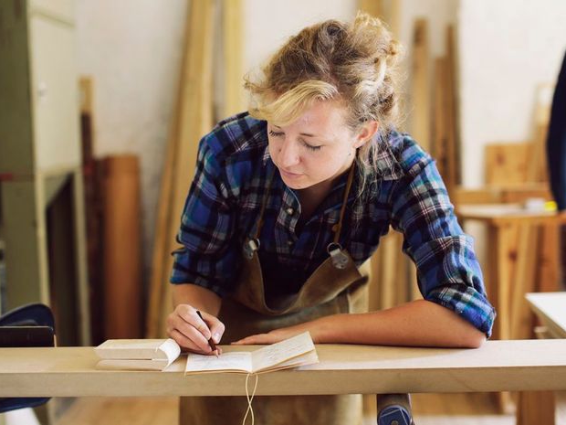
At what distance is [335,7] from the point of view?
15.1ft

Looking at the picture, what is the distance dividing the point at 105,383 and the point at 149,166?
331cm

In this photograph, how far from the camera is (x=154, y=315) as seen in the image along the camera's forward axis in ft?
14.8

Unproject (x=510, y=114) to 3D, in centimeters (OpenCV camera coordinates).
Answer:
(134, -58, 441)

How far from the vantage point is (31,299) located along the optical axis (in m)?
3.61

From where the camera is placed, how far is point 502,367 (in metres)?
1.51

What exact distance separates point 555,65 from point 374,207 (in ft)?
9.51

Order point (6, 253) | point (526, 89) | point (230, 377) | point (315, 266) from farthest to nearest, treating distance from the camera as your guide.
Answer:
point (526, 89), point (6, 253), point (315, 266), point (230, 377)

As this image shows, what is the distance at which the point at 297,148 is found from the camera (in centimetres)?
171

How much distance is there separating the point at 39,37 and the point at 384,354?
106 inches

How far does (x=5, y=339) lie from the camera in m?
1.76

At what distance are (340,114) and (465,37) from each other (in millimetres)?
2898

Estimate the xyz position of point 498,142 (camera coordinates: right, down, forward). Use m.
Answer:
(1.28, -0.42, 4.44)

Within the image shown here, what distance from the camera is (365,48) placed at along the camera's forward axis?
5.76 feet

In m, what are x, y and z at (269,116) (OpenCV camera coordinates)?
(-0.03, -0.21, 1.67)

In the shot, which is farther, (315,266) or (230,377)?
(315,266)

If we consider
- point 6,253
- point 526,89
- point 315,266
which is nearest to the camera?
point 315,266

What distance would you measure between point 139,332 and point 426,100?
226 centimetres

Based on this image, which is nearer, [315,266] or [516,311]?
[315,266]

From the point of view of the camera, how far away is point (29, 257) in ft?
11.7

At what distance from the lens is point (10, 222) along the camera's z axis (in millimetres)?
3524

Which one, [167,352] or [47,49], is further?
[47,49]

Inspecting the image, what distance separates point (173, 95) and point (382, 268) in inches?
65.2
